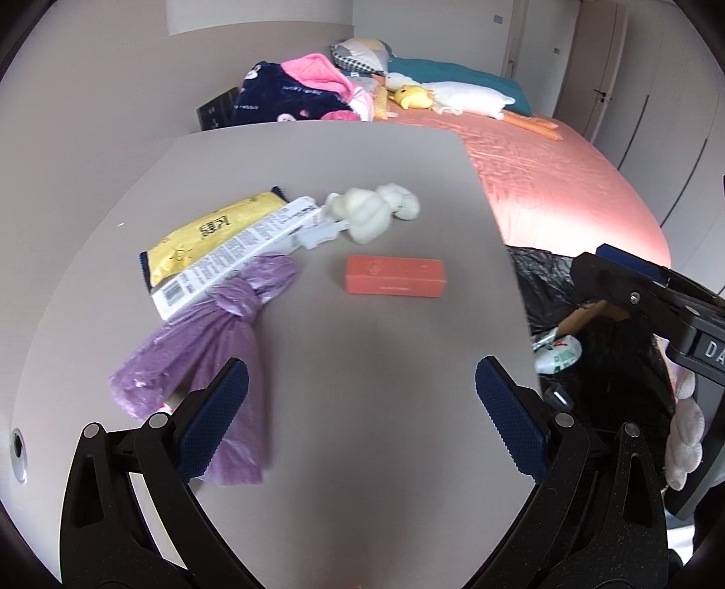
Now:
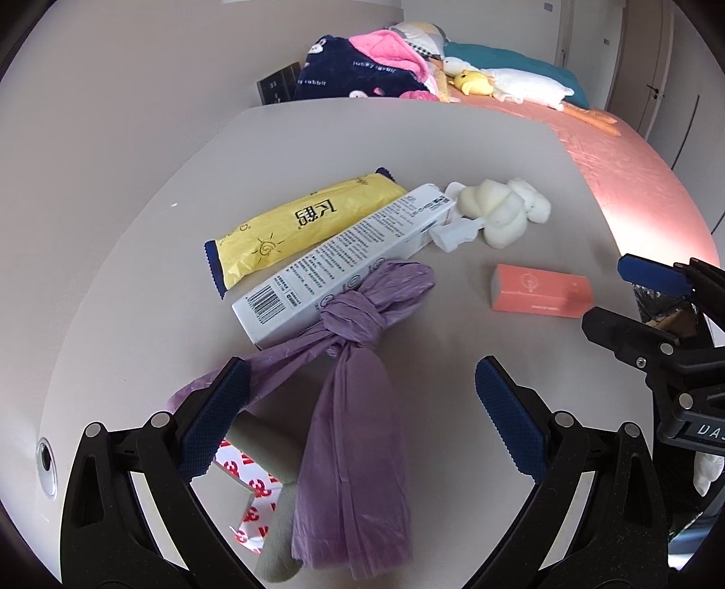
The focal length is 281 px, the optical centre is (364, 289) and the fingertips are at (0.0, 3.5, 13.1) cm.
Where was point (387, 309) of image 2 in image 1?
[262, 291]
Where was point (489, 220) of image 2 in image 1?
[351, 221]
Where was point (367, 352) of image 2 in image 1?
[246, 324]
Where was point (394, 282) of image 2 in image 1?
[267, 271]
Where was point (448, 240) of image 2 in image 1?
[309, 239]
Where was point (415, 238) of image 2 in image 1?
[285, 240]
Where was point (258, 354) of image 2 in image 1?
[165, 326]
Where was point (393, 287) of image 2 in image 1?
[266, 275]
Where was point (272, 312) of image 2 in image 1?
[176, 298]
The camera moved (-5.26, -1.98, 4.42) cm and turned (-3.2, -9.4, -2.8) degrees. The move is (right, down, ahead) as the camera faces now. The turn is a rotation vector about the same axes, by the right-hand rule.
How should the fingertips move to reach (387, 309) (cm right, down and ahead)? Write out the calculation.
In image 1: (262, 291)
Lens distortion: too large to triangulate
Depth ≈ 13.5 cm
Right of the camera = (x − centre x) × depth / focal length = (387 − 364) × 13.5 / 281 = 1.1 cm
Down from the camera = (y − centre y) × depth / focal length = (309 − 289) × 13.5 / 281 = 1.0 cm
Offset = (right, down, depth) − fingertips = (1.1, 1.0, 13.5) − (0.0, 3.5, 13.1) = (1.1, -2.5, 0.4) cm
Is that point where the fingertips would close? no
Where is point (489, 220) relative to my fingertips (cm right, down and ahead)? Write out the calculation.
In image 1: (351, 221)
Lens distortion: too large to triangulate
Depth ≈ 16.2 cm
Right of the camera ≈ 7.9 cm
Down from the camera ≈ -4.4 cm
Offset = (right, down, depth) − fingertips = (7.9, -4.4, 16.2) − (0.0, 3.5, 13.1) = (7.9, -7.9, 3.1) cm
Is that point where the fingertips would close? no
